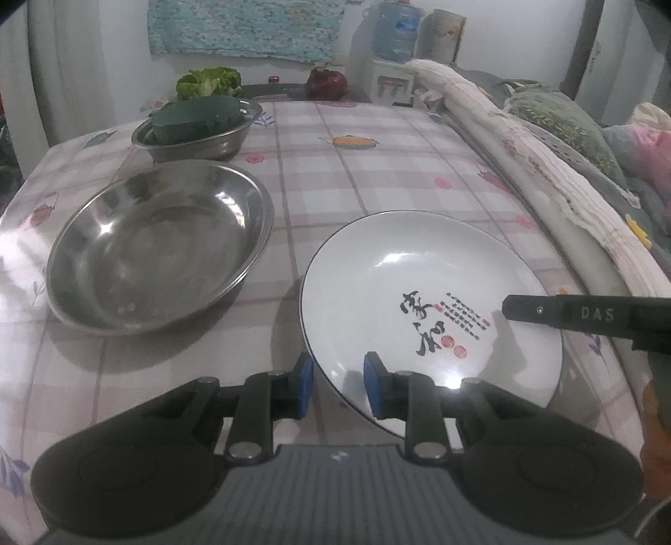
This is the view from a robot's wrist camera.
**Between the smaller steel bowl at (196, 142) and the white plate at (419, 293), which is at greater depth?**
smaller steel bowl

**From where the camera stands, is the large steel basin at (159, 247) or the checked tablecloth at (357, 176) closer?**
large steel basin

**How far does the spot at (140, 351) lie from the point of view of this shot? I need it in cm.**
18.2

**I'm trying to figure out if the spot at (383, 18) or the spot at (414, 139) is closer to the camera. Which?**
spot at (414, 139)

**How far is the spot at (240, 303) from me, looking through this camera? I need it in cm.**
21.7

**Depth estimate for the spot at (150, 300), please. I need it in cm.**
20.8

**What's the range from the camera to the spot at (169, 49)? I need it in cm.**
138.2

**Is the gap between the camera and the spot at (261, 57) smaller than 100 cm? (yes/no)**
No

